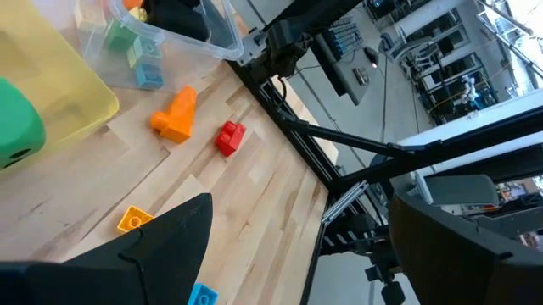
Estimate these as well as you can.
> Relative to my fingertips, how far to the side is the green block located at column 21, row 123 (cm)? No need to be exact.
23 left
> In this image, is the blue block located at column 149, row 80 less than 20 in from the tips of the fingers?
Yes
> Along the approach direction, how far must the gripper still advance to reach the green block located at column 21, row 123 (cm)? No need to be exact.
13
